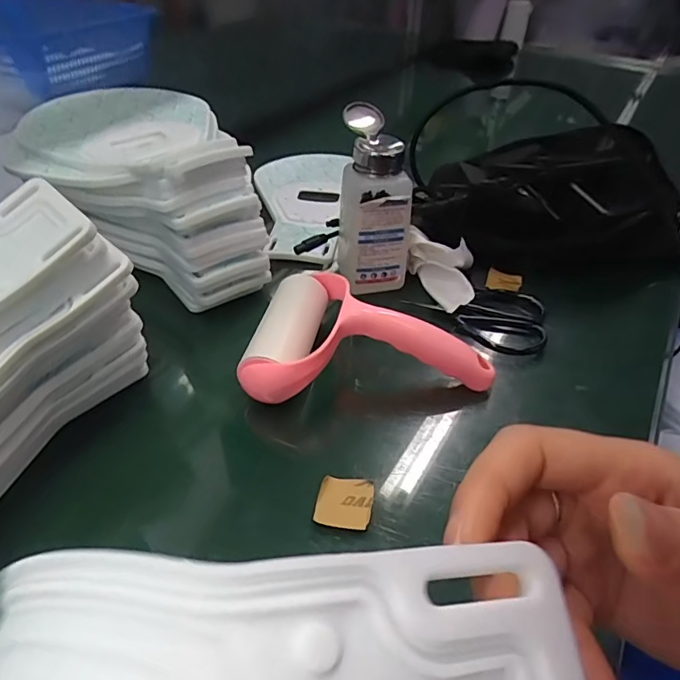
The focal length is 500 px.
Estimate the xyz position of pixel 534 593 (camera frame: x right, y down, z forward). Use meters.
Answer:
(0.041, 0.054, 0.105)

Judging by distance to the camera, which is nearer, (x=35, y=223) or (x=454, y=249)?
(x=35, y=223)

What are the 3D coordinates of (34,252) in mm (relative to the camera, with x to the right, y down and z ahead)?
(-162, -46, 262)

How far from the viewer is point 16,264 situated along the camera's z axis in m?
0.26

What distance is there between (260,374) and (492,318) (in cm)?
21.1

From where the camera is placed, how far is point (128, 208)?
0.41 metres

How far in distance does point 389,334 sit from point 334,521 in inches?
5.17

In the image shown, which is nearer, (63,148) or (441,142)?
(63,148)

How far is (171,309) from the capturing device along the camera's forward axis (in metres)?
0.48

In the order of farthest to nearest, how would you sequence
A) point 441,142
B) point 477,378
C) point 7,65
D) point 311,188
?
point 441,142
point 7,65
point 311,188
point 477,378

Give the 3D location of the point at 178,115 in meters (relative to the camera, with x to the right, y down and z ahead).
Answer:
(-0.158, -0.220, 0.486)

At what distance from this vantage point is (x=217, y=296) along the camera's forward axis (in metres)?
0.42

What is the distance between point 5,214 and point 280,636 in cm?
29.4

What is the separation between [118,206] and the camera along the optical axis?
41.3cm

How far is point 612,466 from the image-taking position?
5.48 inches

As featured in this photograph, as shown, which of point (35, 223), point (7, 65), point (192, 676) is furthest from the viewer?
point (7, 65)

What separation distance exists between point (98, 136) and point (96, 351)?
9.73 inches

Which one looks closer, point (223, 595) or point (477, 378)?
point (223, 595)

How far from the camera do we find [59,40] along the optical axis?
2.714ft

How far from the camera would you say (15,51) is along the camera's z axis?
0.69 m

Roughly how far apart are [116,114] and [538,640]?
1.777 ft

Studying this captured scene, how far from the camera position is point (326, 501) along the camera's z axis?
0.967 feet

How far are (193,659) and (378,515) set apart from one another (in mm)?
217
